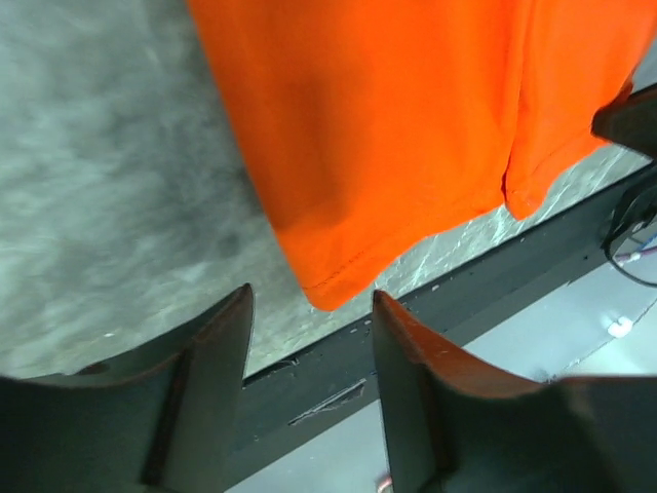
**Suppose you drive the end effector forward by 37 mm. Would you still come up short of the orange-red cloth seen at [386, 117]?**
Yep.

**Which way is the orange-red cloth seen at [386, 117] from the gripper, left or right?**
right

